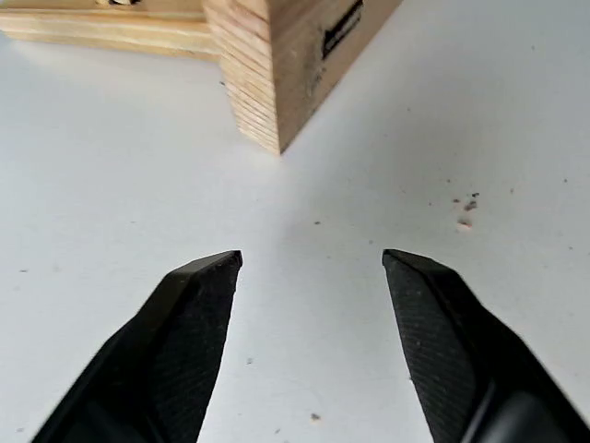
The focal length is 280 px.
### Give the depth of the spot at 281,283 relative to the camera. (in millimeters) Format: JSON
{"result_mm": 109}

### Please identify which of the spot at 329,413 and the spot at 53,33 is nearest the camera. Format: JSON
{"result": "spot at 329,413"}

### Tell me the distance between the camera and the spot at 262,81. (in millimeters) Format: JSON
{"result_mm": 101}

